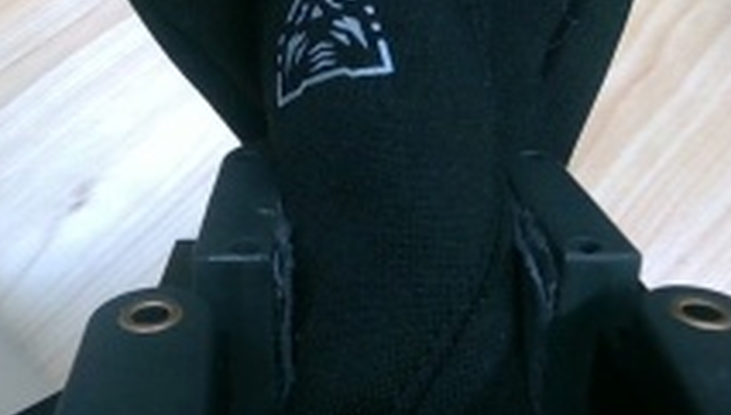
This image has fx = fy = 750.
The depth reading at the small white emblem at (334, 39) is 0.097 metres.
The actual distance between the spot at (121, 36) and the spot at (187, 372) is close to 0.298 metres.
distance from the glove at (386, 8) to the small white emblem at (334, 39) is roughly 0.008 metres
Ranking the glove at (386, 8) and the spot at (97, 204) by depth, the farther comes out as the spot at (97, 204).
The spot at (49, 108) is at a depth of 0.317 metres.
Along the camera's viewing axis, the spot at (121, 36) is 0.334 metres out.
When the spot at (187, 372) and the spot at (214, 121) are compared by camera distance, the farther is the spot at (214, 121).
